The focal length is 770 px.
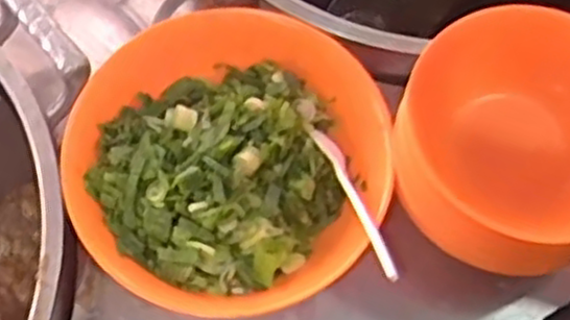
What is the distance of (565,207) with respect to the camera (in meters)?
0.48

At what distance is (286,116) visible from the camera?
0.54m

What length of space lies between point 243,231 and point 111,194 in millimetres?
94

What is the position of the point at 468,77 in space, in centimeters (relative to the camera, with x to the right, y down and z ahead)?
(11.9, -5.4, 51.1)

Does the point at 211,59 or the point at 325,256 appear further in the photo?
the point at 211,59

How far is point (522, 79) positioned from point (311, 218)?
16.7 centimetres

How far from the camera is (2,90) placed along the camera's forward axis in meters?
0.56

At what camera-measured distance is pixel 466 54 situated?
0.50m

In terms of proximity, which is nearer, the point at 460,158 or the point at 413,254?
the point at 460,158

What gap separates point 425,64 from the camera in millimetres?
498

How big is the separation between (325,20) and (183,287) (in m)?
0.22

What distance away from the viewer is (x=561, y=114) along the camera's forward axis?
51.1cm

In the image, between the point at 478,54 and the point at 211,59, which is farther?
the point at 211,59

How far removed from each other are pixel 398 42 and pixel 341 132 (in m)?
0.08

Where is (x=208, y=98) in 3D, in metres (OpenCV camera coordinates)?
(-0.055, -0.044, 0.547)

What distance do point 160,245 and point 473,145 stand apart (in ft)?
0.71

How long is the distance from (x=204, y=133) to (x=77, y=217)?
102 millimetres

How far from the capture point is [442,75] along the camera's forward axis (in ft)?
1.65

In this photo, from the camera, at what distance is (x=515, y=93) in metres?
0.52

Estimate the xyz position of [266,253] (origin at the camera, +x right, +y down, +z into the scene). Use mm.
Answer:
(-12, 62, 508)

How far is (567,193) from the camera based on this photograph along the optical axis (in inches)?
19.41
